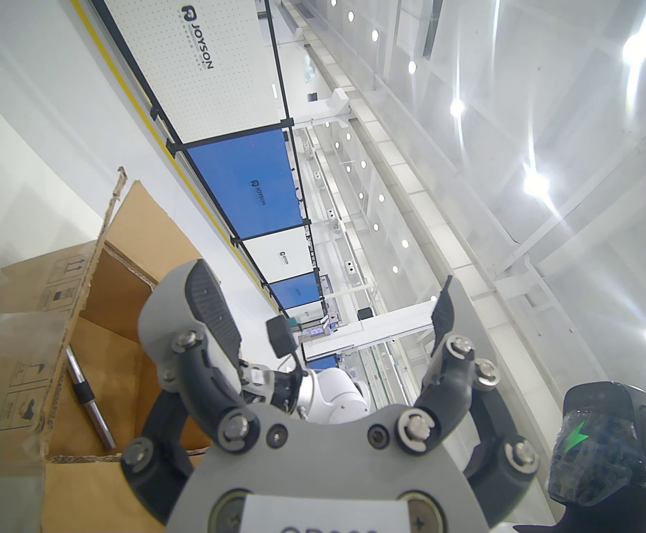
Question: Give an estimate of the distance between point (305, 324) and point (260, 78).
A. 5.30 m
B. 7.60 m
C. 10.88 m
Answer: A

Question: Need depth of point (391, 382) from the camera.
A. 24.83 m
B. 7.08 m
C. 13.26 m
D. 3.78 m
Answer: B

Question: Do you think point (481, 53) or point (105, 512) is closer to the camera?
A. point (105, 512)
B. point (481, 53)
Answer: A

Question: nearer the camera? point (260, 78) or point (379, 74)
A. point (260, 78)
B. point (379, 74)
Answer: A

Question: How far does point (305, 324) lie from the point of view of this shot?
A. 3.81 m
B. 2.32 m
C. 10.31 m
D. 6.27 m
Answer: D

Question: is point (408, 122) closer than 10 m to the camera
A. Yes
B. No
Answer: A

